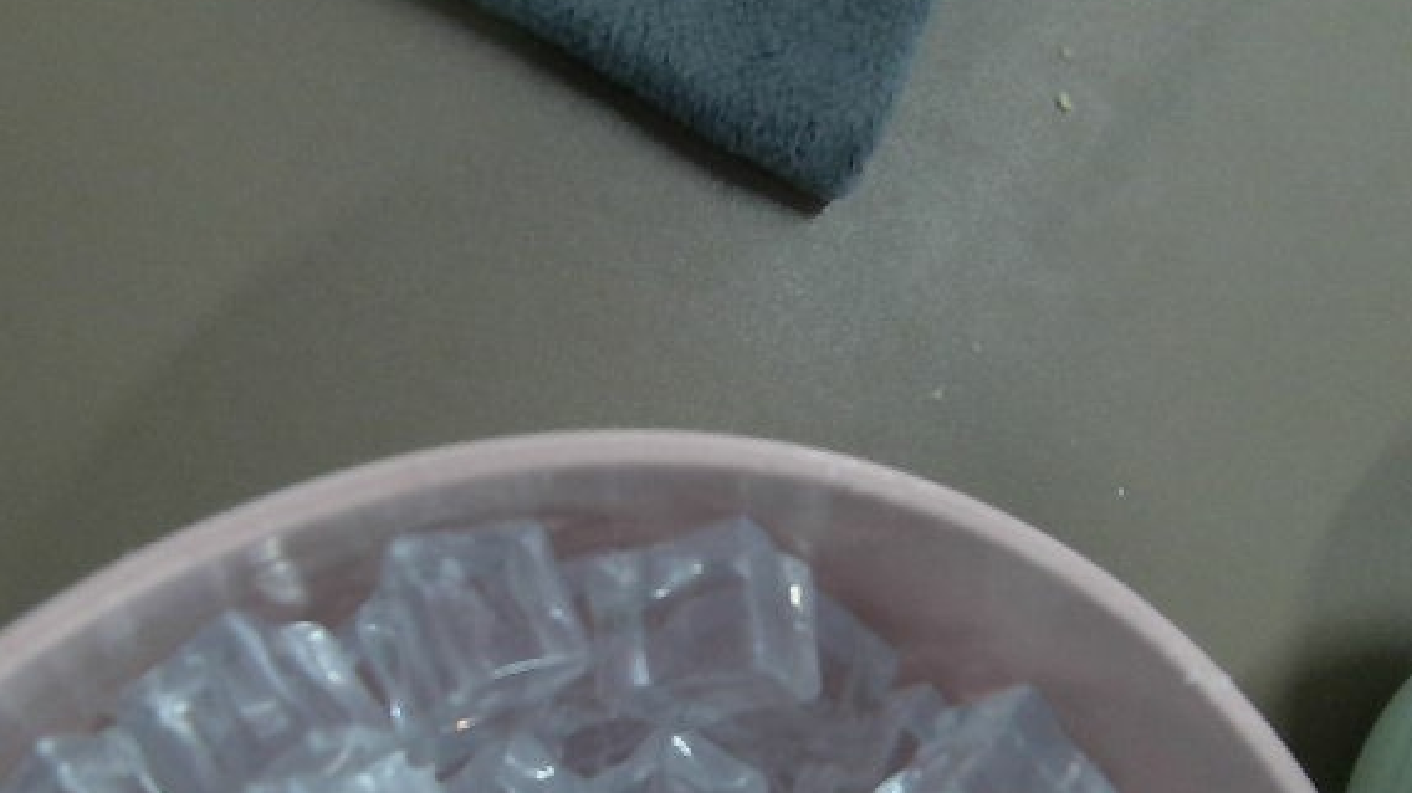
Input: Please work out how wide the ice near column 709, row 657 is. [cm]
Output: 3.5
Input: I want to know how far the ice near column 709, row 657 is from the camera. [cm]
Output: 17.3
